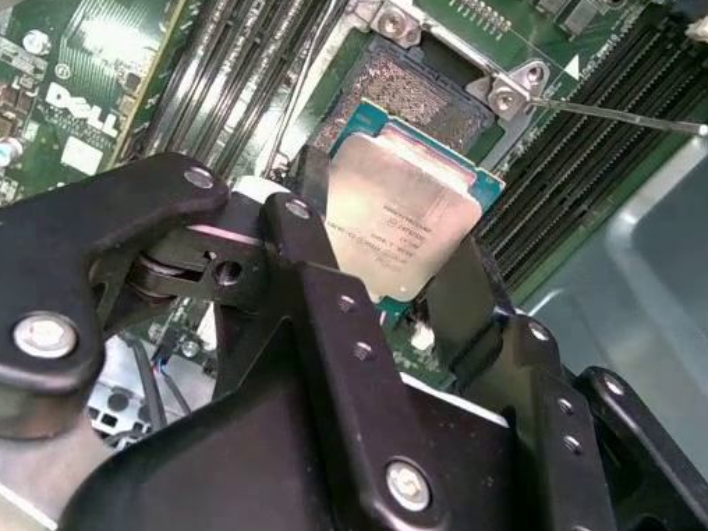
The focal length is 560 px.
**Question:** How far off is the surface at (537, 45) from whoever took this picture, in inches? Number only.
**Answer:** 7.2

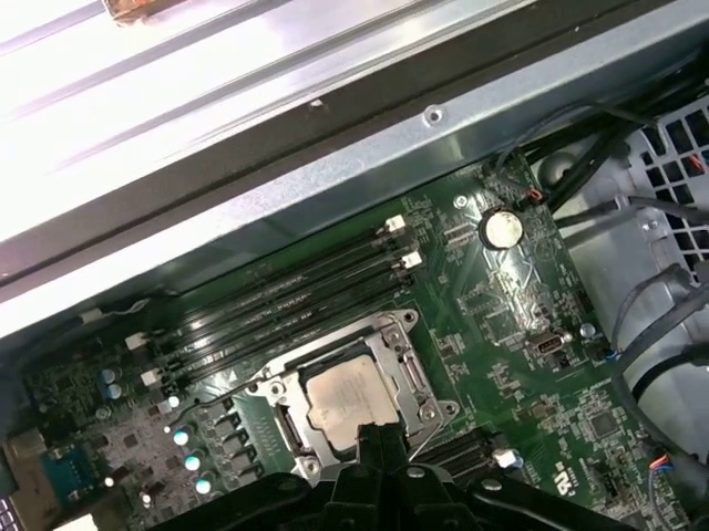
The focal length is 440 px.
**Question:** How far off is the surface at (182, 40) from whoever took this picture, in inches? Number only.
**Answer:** 10.4

